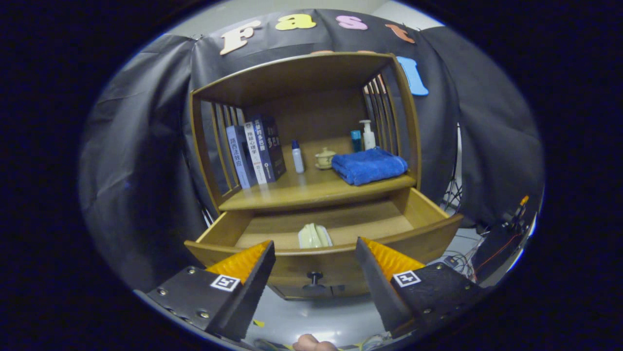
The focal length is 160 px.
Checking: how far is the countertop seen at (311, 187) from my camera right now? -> Approx. 0.428m.
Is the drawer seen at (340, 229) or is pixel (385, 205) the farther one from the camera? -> Pixel (385, 205).
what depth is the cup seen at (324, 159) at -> Approx. 0.564m.
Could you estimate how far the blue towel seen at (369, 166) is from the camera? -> Approx. 0.370m.
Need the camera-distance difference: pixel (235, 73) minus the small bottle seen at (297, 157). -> Approx. -0.312m.
